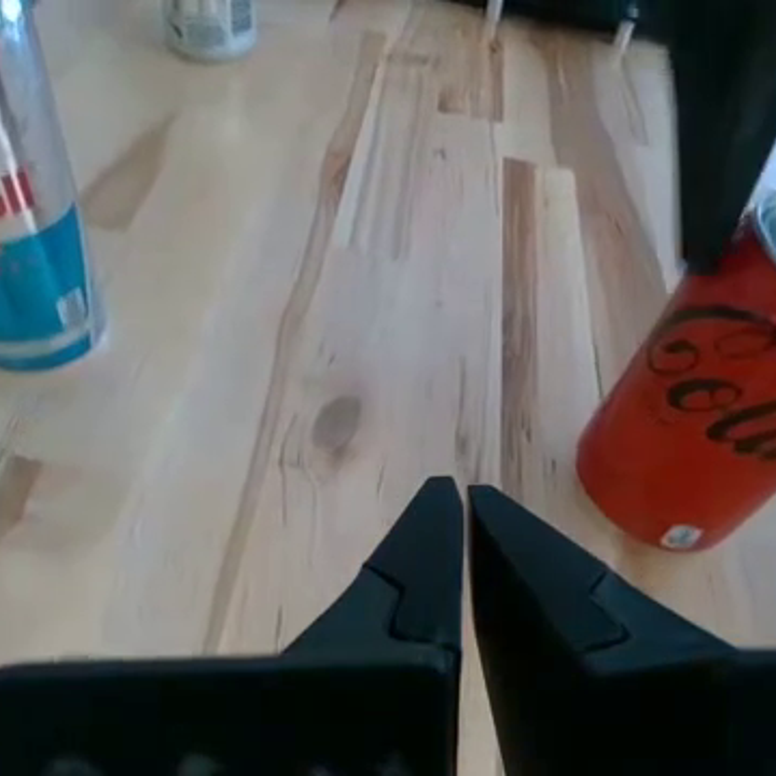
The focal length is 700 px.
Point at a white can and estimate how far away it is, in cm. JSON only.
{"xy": [218, 44], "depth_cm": 43.1}
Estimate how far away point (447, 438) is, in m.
0.28
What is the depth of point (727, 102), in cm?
16.8
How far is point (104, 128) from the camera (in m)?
0.38
